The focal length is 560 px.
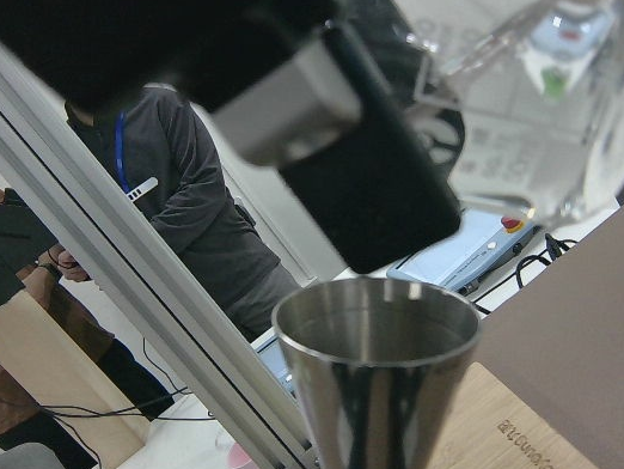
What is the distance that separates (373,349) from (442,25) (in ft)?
0.26

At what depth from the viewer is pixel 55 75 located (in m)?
0.07

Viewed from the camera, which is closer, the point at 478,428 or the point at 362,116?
the point at 362,116

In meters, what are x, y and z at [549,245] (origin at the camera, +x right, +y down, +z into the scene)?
(0.284, 0.014, 0.656)

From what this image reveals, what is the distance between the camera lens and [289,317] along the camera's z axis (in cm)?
13.5

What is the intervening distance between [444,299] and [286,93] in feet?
0.25

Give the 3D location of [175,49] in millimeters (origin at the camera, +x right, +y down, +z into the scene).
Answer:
(-17, -23, 69)

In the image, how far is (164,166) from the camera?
58.20 inches

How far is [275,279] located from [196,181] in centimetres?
33.8

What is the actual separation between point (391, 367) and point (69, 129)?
43.3 centimetres

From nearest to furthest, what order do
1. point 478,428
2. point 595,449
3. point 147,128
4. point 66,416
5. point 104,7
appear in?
point 104,7
point 595,449
point 478,428
point 66,416
point 147,128

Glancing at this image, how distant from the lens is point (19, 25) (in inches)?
2.68

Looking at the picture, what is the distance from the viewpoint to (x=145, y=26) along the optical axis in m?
0.07

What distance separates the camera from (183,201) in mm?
1441

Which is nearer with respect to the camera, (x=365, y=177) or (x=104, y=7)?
(x=104, y=7)

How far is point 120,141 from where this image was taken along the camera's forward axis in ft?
4.81

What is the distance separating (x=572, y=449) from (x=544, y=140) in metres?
0.32

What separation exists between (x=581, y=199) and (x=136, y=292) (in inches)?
16.31

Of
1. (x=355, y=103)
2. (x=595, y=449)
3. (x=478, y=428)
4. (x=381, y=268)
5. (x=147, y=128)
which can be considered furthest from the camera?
(x=147, y=128)

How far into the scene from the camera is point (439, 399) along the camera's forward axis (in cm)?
10.9

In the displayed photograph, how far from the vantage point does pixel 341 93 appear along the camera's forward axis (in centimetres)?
8.4

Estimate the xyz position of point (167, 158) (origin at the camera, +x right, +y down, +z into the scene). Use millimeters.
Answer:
(-381, -202, 1482)

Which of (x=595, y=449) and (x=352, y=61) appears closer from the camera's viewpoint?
(x=352, y=61)
